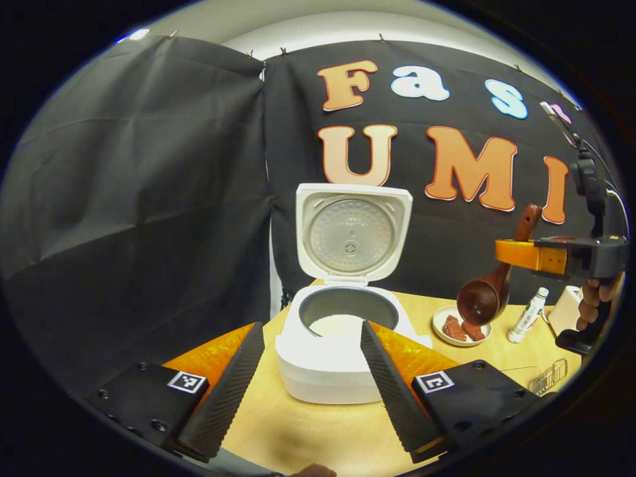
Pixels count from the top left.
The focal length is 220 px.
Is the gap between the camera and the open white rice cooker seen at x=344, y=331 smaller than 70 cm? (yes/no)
yes
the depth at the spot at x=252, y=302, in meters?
1.03 m
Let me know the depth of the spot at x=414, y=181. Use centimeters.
68 cm
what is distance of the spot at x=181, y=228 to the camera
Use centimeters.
61 cm
